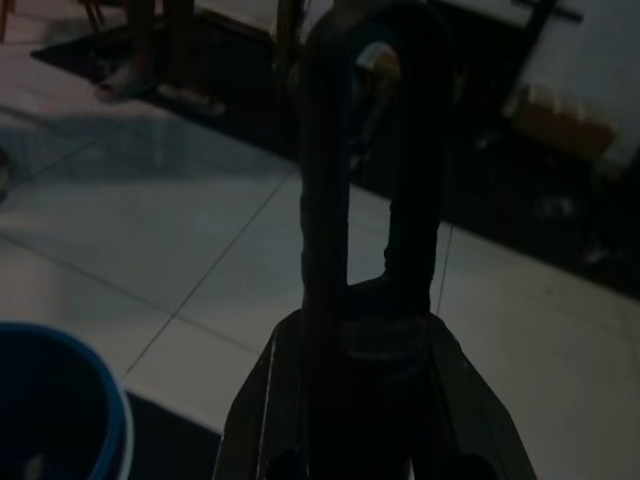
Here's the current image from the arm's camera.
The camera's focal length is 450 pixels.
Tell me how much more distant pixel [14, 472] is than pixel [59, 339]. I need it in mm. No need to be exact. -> 89 mm
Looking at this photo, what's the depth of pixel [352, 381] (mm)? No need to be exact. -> 73 mm
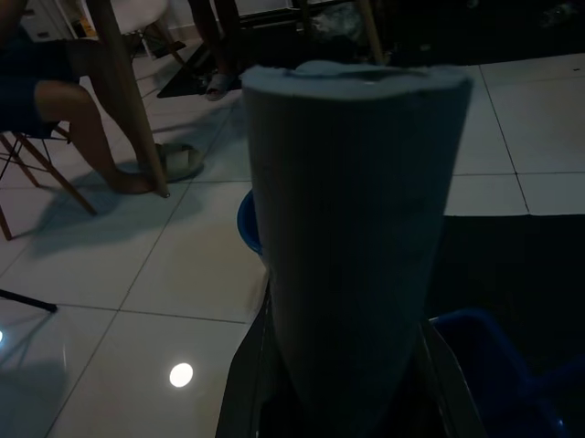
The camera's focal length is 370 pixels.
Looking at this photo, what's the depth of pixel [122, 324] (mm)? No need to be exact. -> 982 mm
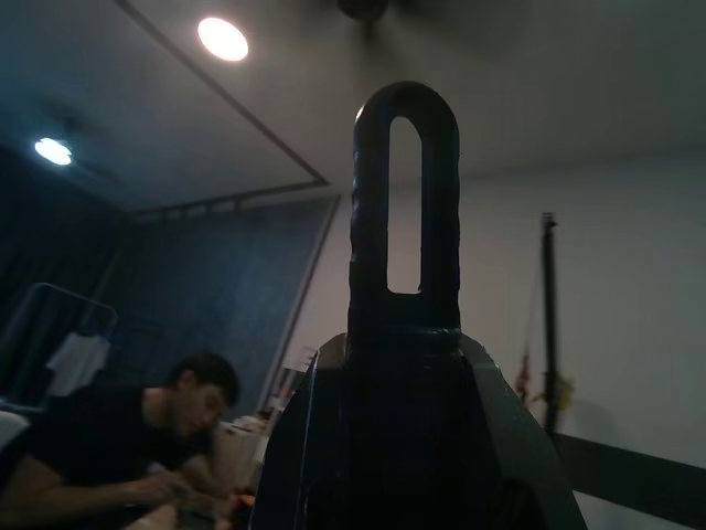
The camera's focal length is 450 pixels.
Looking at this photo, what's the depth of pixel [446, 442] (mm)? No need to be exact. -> 80 mm
